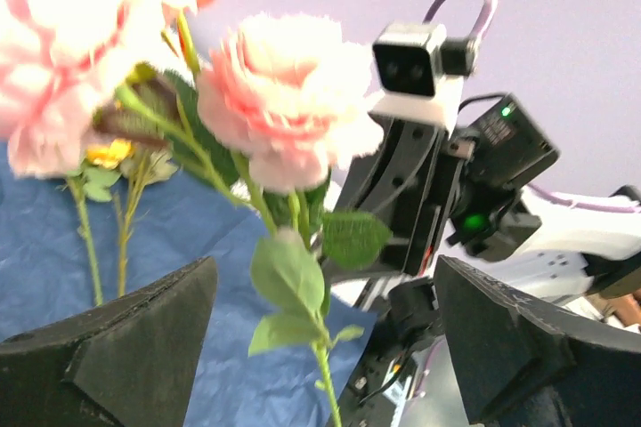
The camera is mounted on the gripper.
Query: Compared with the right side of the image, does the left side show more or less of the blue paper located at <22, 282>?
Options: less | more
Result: more
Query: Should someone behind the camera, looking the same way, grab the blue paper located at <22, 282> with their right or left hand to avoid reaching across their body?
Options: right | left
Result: left
